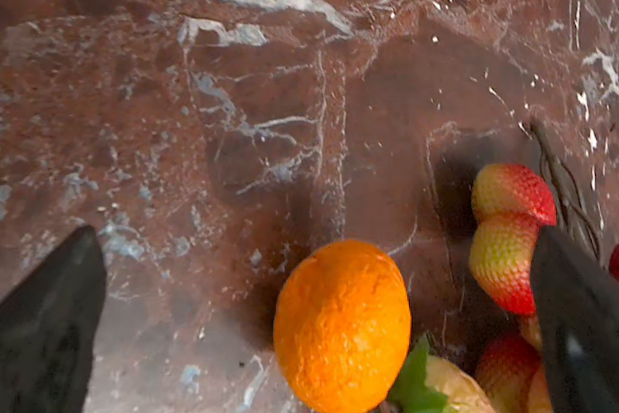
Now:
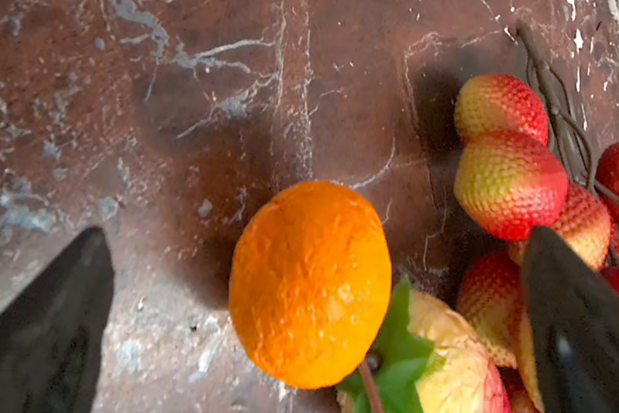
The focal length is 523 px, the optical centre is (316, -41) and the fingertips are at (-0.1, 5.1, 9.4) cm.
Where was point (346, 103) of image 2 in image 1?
[375, 179]
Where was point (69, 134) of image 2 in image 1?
[158, 181]
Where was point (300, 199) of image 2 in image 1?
[334, 251]
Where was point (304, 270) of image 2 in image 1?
[339, 305]
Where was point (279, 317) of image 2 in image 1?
[317, 343]
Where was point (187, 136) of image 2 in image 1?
[244, 193]
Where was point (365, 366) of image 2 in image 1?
[387, 410]
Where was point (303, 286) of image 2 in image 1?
[337, 318]
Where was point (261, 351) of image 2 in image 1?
[301, 375]
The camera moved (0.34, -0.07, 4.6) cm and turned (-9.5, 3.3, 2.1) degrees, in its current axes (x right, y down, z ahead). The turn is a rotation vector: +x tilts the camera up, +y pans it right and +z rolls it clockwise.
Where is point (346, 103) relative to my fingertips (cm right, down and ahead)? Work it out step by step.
In image 1: (375, 179)
Lens distortion: small, but non-square pixels can throw off triangulation
Depth by eye ≈ 20.0 cm
Right of the camera ≈ 1.1 cm
Down from the camera ≈ 5.2 cm
Offset = (right, down, depth) - fingertips = (1.1, 5.2, 20.0) - (-0.1, 5.1, 9.4) = (1.2, 0.1, 10.6) cm
Between the fingers? no
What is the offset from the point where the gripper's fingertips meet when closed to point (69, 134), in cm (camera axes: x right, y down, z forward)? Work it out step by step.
In image 1: (158, 181)
Lens distortion: small
Corrected for the turn = (158, 181) rotated by (9.5, -3.3, -2.1) degrees = (141, 93)
Parallax in x = 141 - 69 = 72 px
Pixels from centre = 141 - 316 = -175 px
Depth = (focal length · move right - pixels from centre · move ahead) / parallax = (523 · 0.34 - (-175) · 4.6) / 72 = (177.82 - (-805)) / 72 = 982.82 / 72 = 13.7 cm
Right of the camera ≈ -6.5 cm
Down from the camera ≈ 4.3 cm
Offset = (right, down, depth) - fingertips = (-6.5, 4.3, 13.7) - (-0.1, 5.1, 9.4) = (-6.4, -0.8, 4.3) cm
Between the fingers? no
